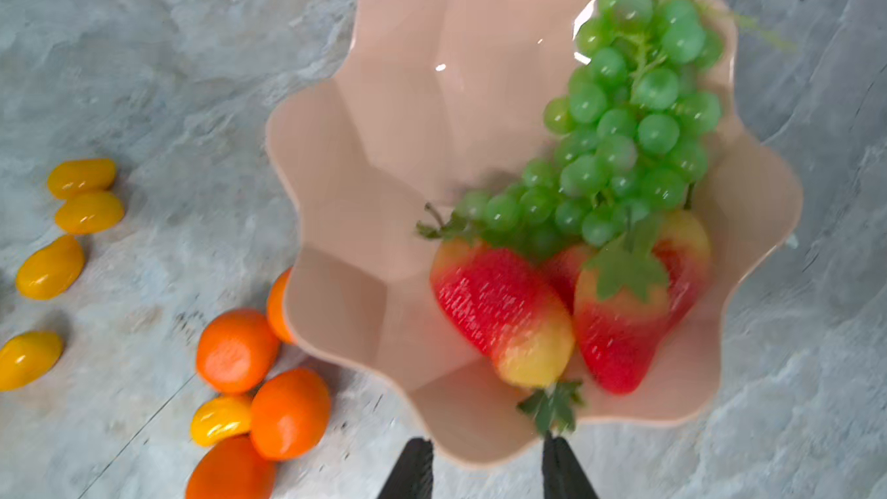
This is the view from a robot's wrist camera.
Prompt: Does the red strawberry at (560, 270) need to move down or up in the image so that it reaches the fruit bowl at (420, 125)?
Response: up

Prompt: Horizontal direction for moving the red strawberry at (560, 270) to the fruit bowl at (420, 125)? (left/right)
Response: left

